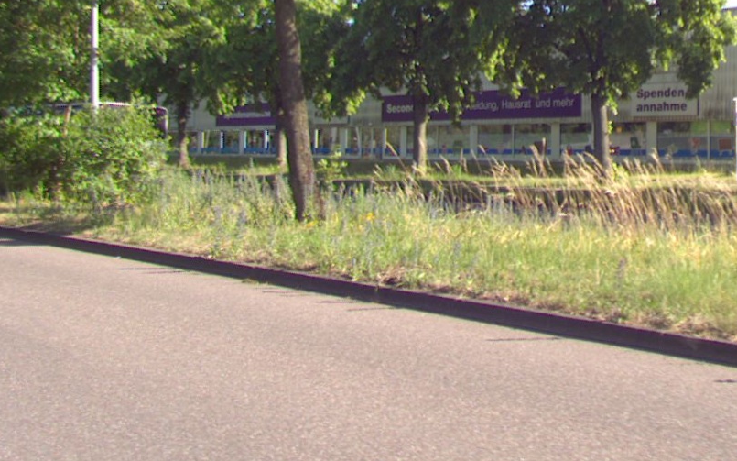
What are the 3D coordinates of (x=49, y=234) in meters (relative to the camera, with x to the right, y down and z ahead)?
(-4.42, -0.01, 14.07)

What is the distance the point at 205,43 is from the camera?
44.0 meters

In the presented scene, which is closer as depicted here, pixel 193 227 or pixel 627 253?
pixel 627 253

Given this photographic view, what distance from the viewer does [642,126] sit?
1594 inches

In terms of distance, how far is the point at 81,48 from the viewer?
19639 mm

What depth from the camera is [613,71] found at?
100.0 feet

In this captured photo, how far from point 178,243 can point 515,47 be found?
22.6 meters

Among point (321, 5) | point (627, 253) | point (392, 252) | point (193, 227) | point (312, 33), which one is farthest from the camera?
point (321, 5)

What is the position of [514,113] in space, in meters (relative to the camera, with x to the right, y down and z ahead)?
(7.50, -5.80, 46.26)

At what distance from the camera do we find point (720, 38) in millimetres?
32337

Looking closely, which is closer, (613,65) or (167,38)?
(167,38)

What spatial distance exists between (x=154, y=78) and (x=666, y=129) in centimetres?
2722

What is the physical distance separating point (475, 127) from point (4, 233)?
117ft

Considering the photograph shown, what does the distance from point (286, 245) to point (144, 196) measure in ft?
25.1

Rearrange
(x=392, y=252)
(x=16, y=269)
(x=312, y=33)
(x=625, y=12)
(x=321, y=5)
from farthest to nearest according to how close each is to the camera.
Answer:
(x=321, y=5) > (x=312, y=33) > (x=625, y=12) > (x=16, y=269) > (x=392, y=252)

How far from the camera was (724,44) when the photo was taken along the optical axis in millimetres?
32157

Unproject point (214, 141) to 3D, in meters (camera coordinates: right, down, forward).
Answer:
(-10.87, -6.39, 69.00)

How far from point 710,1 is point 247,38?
74.2 ft

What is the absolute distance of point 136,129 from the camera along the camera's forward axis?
55.9ft

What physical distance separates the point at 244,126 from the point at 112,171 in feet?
163

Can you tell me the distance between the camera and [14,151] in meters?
21.3

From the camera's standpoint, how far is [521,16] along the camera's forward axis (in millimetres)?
31666
